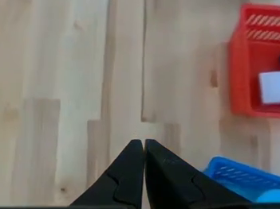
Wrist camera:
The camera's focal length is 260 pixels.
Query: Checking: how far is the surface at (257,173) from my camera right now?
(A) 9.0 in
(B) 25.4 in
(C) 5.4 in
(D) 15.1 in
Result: A
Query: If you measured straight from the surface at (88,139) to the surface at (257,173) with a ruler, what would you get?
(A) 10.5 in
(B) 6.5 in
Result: B
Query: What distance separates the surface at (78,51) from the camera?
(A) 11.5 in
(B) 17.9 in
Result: A
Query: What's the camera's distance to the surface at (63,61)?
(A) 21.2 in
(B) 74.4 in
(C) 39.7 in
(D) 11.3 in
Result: D
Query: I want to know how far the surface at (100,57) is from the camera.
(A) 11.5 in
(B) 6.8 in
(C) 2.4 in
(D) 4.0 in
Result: A
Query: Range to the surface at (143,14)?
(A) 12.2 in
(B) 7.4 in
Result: A
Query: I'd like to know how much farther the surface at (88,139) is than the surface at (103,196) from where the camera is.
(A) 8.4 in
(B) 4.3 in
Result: A
